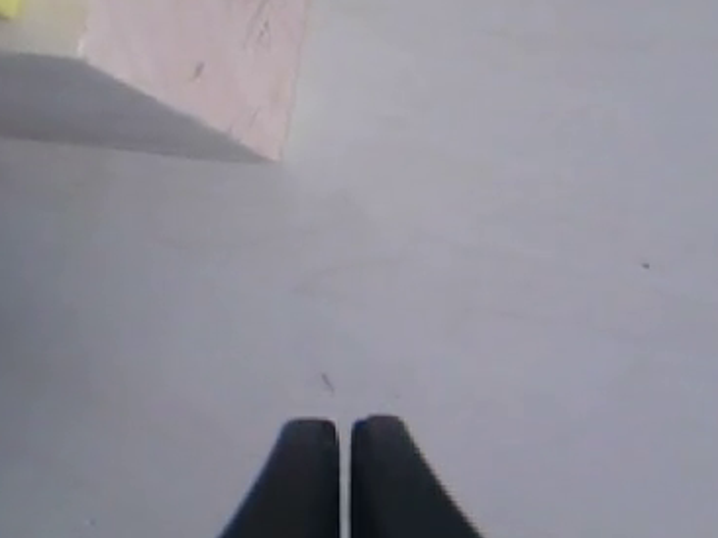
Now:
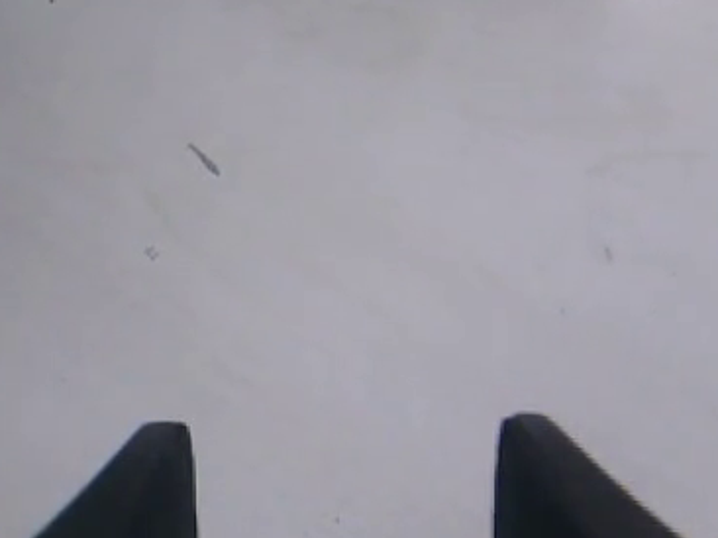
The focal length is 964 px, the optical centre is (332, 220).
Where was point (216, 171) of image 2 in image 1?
out of view
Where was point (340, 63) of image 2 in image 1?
[24, 202]
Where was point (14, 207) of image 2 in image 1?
out of view
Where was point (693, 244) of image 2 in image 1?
[412, 359]
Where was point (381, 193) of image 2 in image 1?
[80, 344]
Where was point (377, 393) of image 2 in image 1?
out of view
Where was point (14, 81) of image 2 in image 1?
out of view
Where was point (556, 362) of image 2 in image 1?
hidden
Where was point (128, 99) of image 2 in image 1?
out of view
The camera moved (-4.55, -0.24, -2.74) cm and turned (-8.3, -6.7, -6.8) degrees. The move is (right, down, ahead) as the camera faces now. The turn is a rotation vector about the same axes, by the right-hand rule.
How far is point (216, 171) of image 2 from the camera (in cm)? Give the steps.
Match in image 1: out of view, so can't triangulate
Depth by eye ≈ 27.9 cm
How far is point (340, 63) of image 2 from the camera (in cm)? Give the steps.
Match in image 1: (24, 202)
Lens distortion: small
Corrected for the turn = (24, 202) rotated by (8.3, 6.7, 6.8) degrees = (153, 34)
Parallax in x = 153 − 340 = -187 px
Pixels from centre = 153 − 332 = -179 px
Depth = (focal length × move right − pixels from centre × move ahead) / parallax = (964 × (-4.55) − (-179) × (-2.74)) / (-187) = (-4386.2 − 490.46) / (-187) = -4876.66 / (-187) = 26.1 cm
